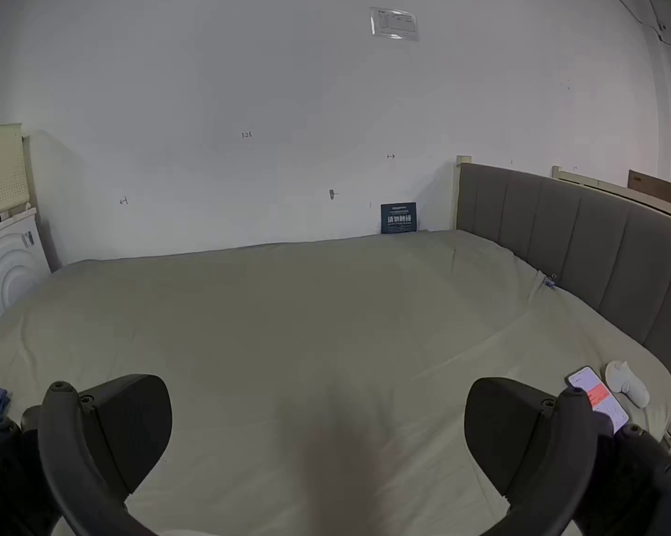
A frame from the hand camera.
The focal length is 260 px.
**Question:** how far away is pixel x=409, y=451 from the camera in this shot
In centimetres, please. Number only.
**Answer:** 30.5

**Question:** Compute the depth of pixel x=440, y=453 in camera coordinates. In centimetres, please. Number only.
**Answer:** 29.5

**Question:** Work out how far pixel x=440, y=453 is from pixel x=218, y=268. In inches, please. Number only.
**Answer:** 33.0

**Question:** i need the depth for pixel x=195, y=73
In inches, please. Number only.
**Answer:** 30.5

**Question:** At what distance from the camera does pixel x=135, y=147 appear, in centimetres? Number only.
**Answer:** 84.8

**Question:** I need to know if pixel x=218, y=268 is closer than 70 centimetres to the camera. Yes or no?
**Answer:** no

